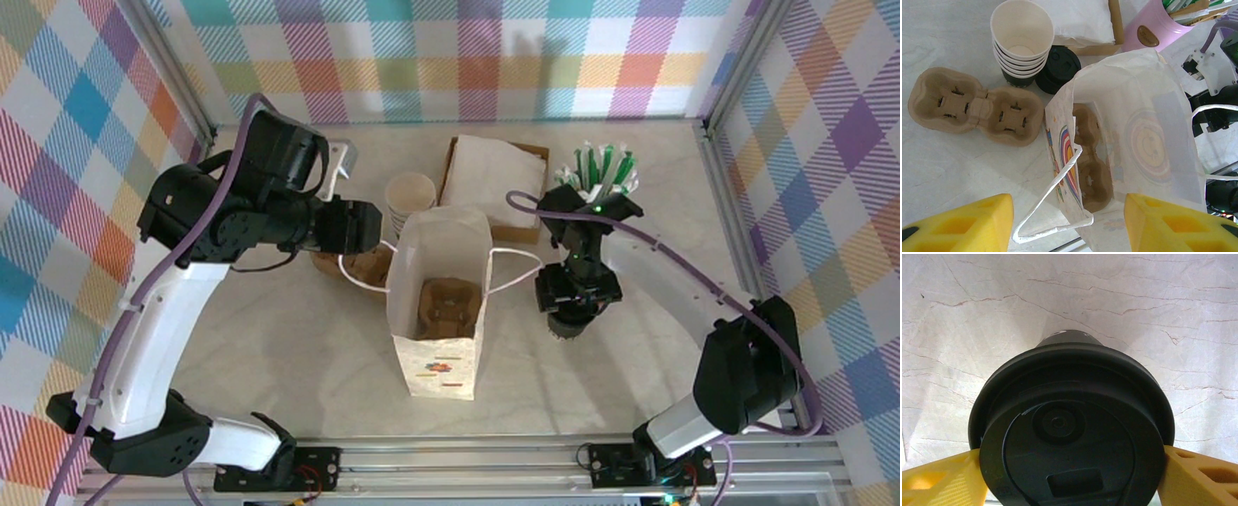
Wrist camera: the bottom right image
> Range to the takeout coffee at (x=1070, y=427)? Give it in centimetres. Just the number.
7.6
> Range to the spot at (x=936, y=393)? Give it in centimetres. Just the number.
19.8
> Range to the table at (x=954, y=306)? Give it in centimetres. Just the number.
16.7
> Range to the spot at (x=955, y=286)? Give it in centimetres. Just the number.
16.1
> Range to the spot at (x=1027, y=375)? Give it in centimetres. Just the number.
7.7
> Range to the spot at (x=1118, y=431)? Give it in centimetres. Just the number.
7.5
